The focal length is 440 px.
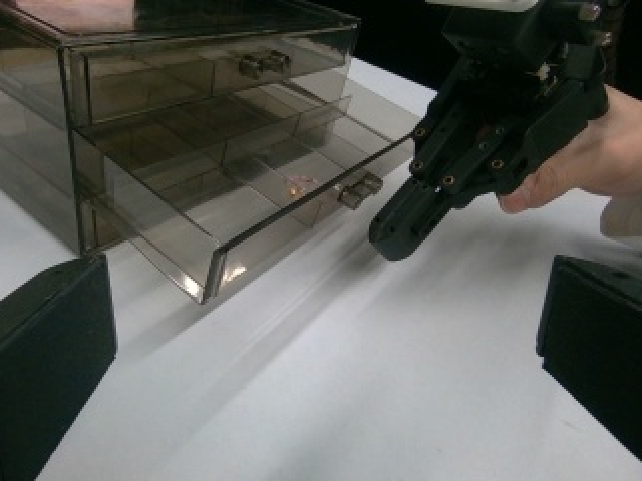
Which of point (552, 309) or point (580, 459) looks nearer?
point (552, 309)

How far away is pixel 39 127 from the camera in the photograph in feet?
0.61

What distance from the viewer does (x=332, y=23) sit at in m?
0.30

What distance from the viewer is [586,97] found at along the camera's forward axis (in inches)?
8.20

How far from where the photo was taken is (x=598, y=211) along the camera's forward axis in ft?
1.38

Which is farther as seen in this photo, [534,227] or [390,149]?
[534,227]

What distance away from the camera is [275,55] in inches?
10.19

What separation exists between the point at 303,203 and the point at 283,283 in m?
0.06

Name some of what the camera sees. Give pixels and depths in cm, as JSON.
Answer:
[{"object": "open bottom drawer", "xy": [263, 205], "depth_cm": 29.5}]

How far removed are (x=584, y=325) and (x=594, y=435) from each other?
18.0cm

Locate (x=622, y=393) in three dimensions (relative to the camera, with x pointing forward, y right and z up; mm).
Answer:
(70, 46, -24)

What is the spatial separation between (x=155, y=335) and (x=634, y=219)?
12.50 inches

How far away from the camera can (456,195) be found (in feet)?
0.73

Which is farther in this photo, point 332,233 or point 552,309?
point 332,233

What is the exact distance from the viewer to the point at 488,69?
0.23 metres

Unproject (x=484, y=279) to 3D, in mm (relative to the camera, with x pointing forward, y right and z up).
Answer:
(291, 105, -25)

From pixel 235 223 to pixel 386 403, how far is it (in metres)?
0.14

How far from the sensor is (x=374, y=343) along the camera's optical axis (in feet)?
0.73
